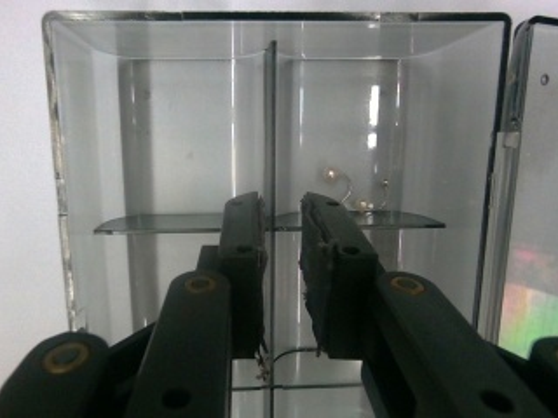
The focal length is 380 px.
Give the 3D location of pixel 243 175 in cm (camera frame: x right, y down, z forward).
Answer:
(-1.4, -1.3, 14.6)

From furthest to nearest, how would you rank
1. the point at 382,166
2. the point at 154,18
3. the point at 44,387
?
the point at 382,166 > the point at 154,18 > the point at 44,387

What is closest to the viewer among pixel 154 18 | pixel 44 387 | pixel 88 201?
pixel 44 387

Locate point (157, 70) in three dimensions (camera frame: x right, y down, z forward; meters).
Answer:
(-0.045, -0.051, 0.136)

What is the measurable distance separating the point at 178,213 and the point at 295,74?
0.069m

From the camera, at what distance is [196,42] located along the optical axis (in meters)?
0.115

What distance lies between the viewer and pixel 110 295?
148 millimetres

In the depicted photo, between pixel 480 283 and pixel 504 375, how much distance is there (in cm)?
7.0

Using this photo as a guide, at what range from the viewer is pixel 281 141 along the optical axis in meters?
0.146

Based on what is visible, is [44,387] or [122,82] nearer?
[44,387]

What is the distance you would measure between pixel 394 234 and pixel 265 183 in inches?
2.22

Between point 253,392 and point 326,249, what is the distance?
0.109m

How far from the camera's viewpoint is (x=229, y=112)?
141 mm

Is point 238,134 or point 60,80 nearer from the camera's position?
point 60,80

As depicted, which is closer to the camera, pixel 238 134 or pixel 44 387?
pixel 44 387

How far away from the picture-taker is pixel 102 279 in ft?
0.461

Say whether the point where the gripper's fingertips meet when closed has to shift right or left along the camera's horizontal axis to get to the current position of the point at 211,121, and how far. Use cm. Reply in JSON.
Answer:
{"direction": "left", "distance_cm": 2.4}

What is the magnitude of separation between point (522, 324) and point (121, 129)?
7.34 inches

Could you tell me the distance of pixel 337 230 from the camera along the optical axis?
3.42 inches

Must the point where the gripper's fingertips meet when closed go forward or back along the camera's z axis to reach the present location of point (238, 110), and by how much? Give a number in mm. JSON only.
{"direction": "forward", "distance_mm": 29}

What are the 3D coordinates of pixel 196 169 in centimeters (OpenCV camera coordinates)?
(-3.2, -1.5, 14.3)

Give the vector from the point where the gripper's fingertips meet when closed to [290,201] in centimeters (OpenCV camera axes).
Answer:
(0.6, -0.9, 3.7)

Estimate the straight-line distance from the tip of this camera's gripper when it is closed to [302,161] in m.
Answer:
0.044

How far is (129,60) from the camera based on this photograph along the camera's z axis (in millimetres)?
133

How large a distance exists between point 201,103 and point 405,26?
72mm

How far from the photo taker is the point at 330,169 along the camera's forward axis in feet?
0.492

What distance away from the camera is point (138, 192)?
14.2 centimetres
